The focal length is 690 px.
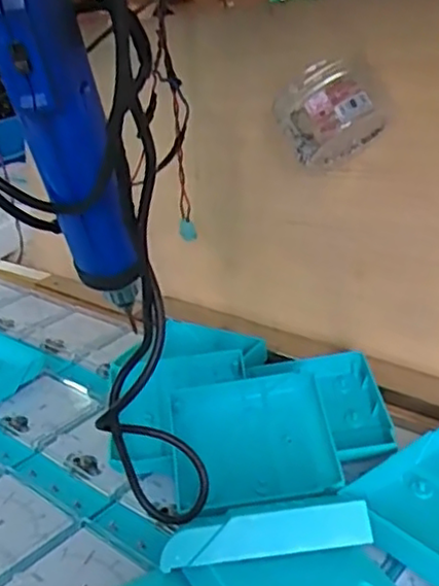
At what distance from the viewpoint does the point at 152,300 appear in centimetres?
38.6

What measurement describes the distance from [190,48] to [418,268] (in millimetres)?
320

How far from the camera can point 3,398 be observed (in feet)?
2.186

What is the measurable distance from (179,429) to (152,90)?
263 millimetres

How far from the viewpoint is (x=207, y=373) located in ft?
1.962

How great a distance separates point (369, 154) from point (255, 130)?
0.127 metres

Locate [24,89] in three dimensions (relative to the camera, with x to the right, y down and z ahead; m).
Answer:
(-0.085, -0.089, 0.302)

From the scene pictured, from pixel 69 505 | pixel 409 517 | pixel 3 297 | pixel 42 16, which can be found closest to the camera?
pixel 42 16

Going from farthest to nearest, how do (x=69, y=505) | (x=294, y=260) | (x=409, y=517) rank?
(x=294, y=260)
(x=69, y=505)
(x=409, y=517)

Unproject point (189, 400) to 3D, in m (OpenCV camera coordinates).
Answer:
(-0.023, 0.083, 0.537)

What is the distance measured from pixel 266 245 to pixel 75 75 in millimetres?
405

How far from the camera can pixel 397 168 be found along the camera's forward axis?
0.581 meters

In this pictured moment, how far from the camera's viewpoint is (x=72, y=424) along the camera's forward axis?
622mm

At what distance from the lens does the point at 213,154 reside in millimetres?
714

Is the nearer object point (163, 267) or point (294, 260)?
point (294, 260)

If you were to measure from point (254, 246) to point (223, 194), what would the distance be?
0.207 feet

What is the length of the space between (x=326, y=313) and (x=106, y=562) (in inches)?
12.35

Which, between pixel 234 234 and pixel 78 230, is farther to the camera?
pixel 234 234

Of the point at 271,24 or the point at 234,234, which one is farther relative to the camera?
the point at 234,234

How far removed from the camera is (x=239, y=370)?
0.593m

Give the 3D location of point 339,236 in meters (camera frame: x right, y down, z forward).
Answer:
(0.109, -0.051, 0.638)

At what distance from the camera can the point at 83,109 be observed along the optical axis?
0.330m

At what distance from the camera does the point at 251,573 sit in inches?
14.37
